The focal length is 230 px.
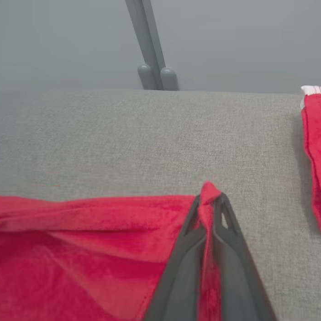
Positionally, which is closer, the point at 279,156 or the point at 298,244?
the point at 298,244

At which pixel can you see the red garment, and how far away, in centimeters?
(51,252), 17.3 centimeters

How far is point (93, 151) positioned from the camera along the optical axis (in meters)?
0.251

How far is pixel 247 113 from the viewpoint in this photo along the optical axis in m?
0.255

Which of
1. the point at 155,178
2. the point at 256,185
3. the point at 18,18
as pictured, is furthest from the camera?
the point at 18,18

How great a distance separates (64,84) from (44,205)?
655 mm

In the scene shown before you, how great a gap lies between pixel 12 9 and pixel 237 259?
30.40 inches

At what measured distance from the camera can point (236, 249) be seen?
0.217 ft

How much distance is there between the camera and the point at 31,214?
178mm

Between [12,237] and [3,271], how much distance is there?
0.024 meters

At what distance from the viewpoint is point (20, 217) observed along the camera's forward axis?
0.178m

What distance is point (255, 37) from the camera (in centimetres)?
44.9

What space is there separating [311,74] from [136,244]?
0.517 metres

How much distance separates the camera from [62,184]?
0.228m

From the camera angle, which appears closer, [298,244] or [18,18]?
[298,244]

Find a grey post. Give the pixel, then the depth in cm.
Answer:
(147, 41), 56.8 cm

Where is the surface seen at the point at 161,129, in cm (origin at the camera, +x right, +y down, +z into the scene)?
(0.1, -3.4, 25.8)

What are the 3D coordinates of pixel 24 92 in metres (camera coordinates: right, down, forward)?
(-0.200, -0.101, 0.387)

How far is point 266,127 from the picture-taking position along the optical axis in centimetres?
23.0
